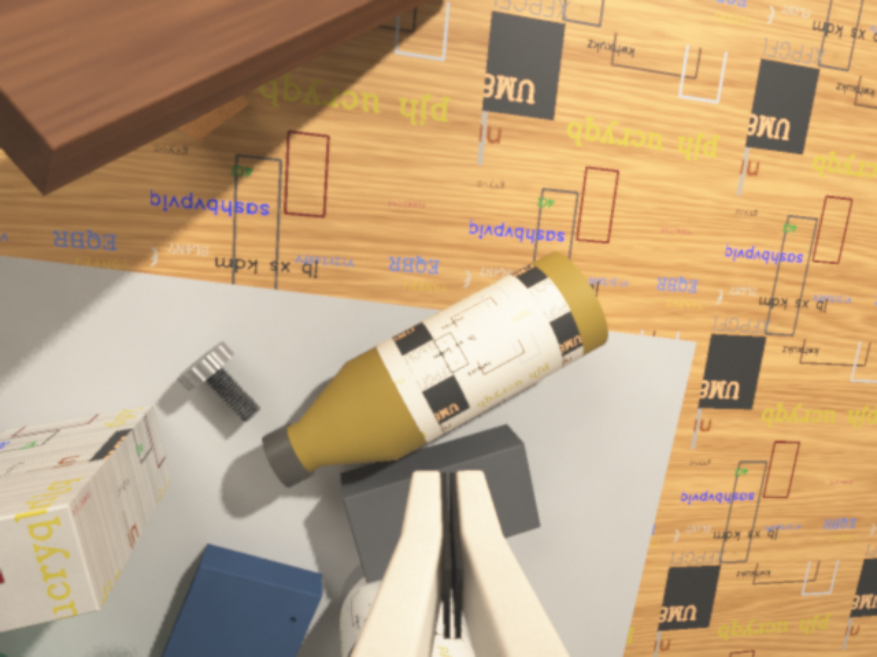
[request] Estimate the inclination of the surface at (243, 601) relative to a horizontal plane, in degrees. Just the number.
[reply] 0
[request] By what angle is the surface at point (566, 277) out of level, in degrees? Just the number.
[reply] 45
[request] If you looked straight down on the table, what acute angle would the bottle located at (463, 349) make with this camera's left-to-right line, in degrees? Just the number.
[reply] 26
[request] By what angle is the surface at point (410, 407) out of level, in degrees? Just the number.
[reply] 4
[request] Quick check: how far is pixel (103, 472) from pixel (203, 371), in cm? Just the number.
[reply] 6
